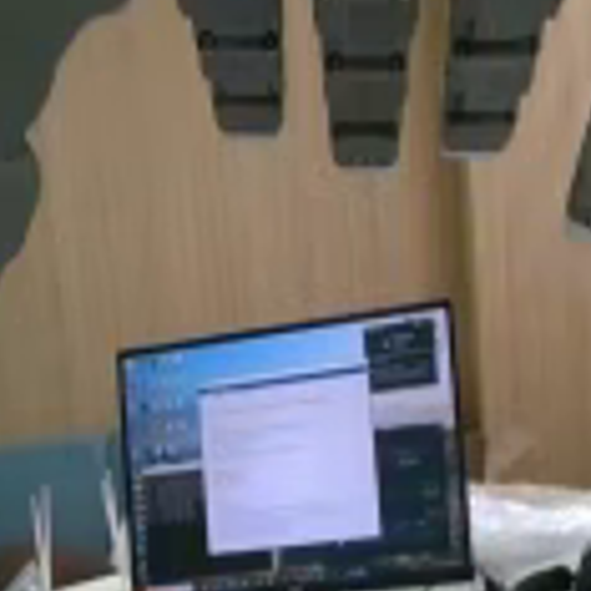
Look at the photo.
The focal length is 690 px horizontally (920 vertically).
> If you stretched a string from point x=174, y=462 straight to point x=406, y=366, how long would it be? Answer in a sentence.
The segment joining point x=174, y=462 and point x=406, y=366 has a length of 1.3 feet.
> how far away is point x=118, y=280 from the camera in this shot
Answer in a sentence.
The distance between the lens and point x=118, y=280 is 9.4 feet.
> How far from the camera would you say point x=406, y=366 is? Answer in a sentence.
Point x=406, y=366 sits 3.5 feet from the camera.
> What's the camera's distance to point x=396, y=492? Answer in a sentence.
As far as I can tell, point x=396, y=492 is 3.4 feet from the camera.
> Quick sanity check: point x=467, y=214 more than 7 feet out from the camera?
yes
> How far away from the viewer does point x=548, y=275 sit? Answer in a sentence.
The range from the camera to point x=548, y=275 is 8.3 feet.
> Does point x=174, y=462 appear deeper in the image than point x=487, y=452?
no
